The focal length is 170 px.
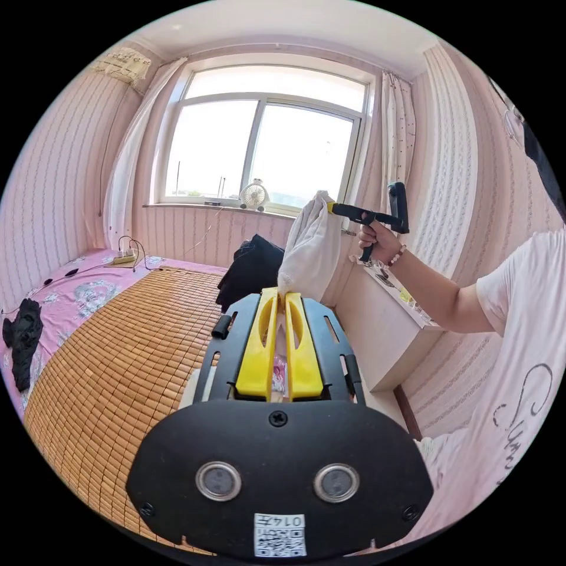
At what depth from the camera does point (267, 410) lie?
0.048 metres

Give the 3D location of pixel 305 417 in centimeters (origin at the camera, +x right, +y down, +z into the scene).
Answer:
(0.7, 4.3, 4.6)

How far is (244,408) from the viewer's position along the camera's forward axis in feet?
0.159

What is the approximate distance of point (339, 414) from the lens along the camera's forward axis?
0.046 metres

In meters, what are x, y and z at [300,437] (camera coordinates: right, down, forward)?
(0.005, 0.047, 0.040)

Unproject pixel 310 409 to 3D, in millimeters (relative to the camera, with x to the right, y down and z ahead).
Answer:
(9, 42, 49)

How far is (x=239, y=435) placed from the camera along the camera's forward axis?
0.129 feet

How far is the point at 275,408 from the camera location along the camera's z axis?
4.9 centimetres

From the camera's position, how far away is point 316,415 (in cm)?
4.7

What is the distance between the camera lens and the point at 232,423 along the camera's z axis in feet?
0.141

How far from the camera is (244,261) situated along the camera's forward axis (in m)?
0.607

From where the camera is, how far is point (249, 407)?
0.160 feet
